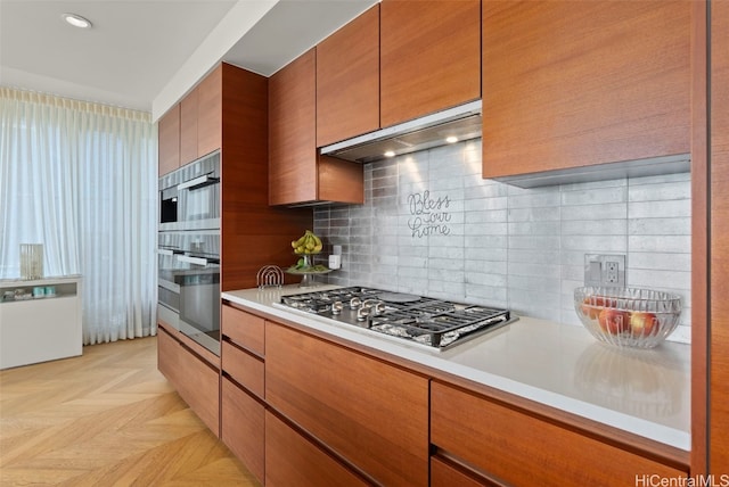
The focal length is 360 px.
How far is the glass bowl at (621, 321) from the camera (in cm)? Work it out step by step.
Opposite edges: (574, 309), (682, 311)
Actual span ≈ 28.5 cm
Span in pixels = sqrt((682 - 574)^2 + (311 - 309)^2) = 108 px
Distance from the camera = focal length * actual span / span in pixels = 360 * 28.5 / 108 = 95.0 cm
